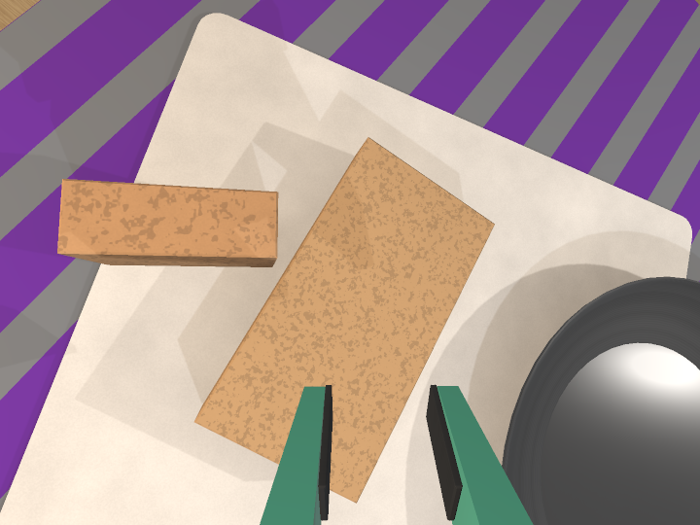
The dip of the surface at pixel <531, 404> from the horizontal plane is 23°.
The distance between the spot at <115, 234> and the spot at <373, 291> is 0.104 metres.
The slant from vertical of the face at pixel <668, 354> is 89°.
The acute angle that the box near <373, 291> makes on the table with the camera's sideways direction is 60°.
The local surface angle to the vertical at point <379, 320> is 90°.
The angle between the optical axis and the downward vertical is 15°.
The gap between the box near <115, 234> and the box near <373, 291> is 0.006 metres.
